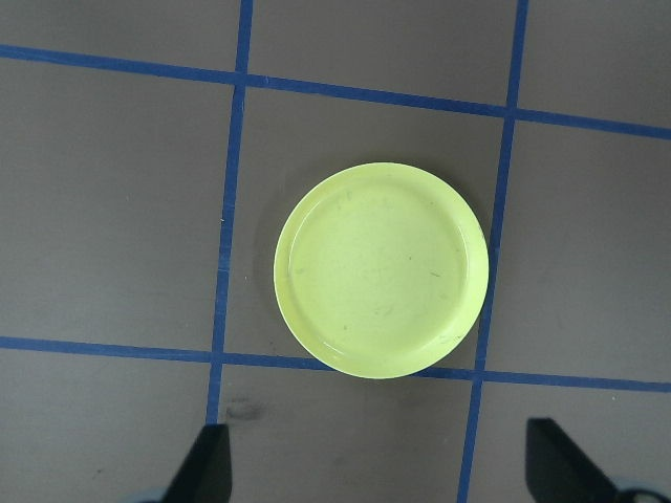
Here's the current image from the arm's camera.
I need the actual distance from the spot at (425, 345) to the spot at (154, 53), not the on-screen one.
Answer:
0.337m
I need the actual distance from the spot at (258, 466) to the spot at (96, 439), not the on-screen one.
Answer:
0.142m
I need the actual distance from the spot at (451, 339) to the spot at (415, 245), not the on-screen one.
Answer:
0.089m
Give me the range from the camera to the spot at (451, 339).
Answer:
The spot at (451, 339) sits about 0.430m away.
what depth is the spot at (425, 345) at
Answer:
It's roughly 0.435m from the lens.
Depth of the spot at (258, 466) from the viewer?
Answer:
The camera is 0.437m from the spot at (258, 466).
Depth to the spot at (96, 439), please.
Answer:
Close to 0.421m.
